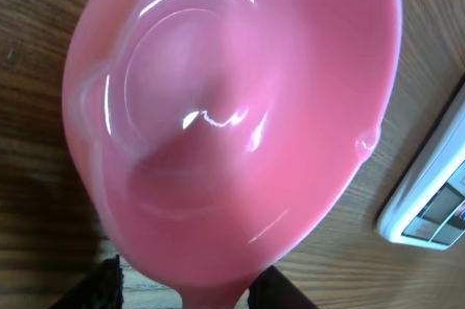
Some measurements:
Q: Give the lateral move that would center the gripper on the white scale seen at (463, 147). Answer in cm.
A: My estimate is 14.3 centimeters to the right.
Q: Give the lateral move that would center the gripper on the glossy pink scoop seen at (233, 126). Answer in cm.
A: My estimate is 1.2 centimeters to the right.
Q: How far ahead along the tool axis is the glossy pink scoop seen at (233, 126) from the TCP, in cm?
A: Roughly 1.7 centimeters.
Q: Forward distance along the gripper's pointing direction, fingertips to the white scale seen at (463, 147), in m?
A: 0.091 meters more.
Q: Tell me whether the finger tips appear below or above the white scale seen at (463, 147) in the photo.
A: The finger tips appear below the white scale seen at (463, 147) in the photo.
